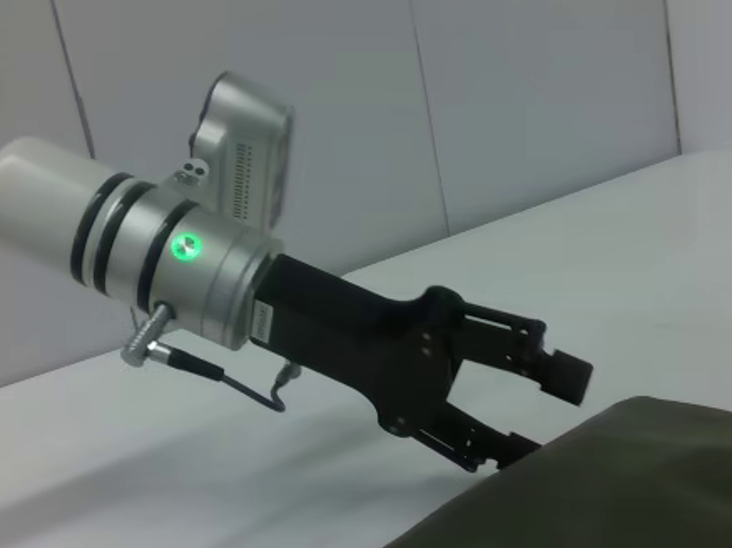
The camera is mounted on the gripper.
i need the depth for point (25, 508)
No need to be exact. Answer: 0.60 m
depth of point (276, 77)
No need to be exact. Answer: 1.00 m
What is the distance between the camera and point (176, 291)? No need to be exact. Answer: 0.49 m
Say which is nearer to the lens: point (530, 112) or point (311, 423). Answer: point (311, 423)
